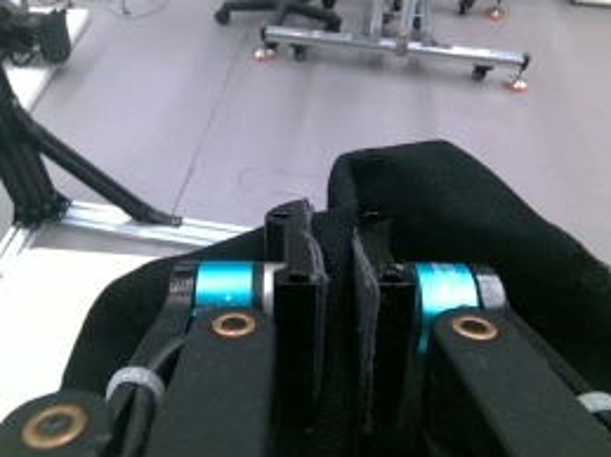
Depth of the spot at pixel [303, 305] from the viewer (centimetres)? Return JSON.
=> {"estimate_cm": 8}
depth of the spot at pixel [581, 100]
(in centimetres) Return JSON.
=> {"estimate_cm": 181}
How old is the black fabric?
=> Can't tell from the photo.
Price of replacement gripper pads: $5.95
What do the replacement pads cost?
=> $5.95
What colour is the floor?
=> The floor is grey.
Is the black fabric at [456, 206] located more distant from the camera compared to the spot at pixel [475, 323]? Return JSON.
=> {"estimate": true}
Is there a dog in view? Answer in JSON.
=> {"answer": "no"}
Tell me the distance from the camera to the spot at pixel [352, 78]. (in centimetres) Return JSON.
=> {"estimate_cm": 182}
